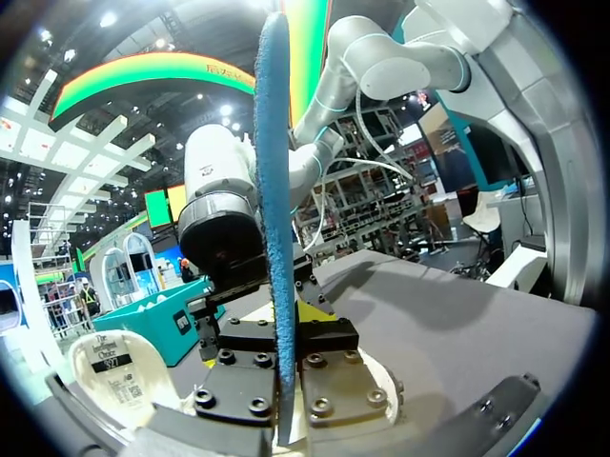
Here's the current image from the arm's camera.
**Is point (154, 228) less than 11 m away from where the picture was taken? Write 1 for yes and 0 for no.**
1

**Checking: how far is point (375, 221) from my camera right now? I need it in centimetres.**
233.5 cm

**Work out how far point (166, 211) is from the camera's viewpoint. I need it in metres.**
6.365 m

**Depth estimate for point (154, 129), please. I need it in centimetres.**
434.0 cm

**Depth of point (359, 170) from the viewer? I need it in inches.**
88.5 in

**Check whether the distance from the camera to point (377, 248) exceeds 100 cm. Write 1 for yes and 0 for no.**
1

